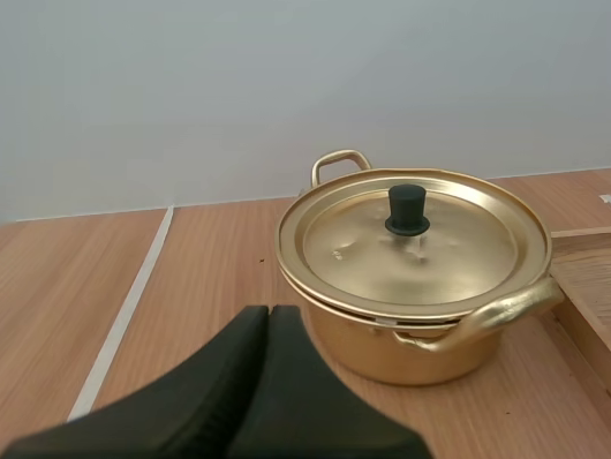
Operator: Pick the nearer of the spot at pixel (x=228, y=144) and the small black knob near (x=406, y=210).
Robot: The small black knob near (x=406, y=210)
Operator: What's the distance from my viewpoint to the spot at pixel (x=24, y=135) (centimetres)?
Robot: 45.5 cm
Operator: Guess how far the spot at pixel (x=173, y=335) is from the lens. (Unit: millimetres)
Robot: 332 mm
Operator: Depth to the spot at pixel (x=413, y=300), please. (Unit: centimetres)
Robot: 23.5 cm
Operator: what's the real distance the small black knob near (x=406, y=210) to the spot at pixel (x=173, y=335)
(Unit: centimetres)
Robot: 19.1 cm
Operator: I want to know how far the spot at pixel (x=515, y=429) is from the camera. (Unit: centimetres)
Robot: 24.2 cm
